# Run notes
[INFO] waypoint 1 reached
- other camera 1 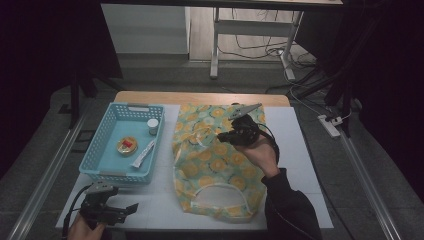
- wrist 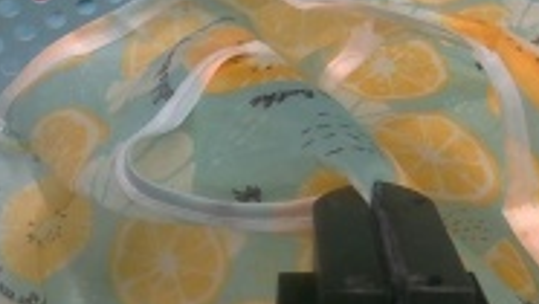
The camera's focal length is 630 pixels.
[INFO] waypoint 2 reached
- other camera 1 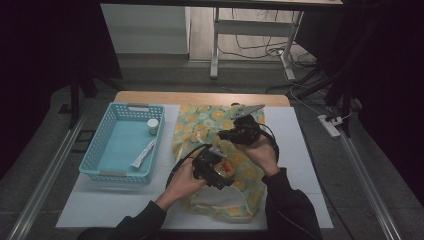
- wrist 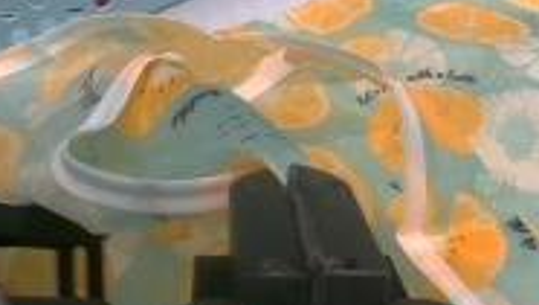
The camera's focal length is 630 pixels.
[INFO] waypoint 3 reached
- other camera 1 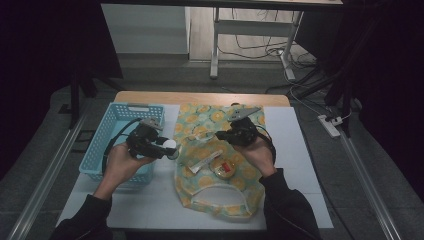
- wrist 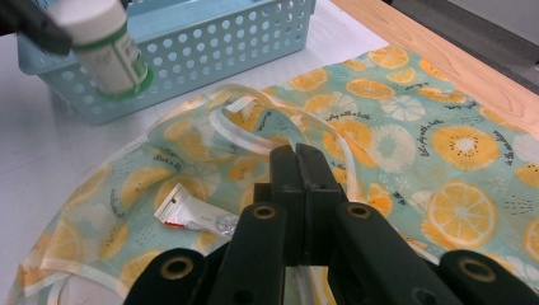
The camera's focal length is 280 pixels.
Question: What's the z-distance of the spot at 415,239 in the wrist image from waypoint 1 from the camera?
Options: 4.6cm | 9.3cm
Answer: 9.3cm

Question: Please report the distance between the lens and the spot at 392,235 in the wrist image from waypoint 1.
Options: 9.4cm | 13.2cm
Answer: 9.4cm

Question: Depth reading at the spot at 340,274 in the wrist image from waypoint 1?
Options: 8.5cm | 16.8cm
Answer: 8.5cm

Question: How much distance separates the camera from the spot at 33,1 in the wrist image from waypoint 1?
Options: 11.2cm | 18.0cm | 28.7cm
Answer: 28.7cm

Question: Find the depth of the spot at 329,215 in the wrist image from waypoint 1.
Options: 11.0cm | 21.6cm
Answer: 11.0cm

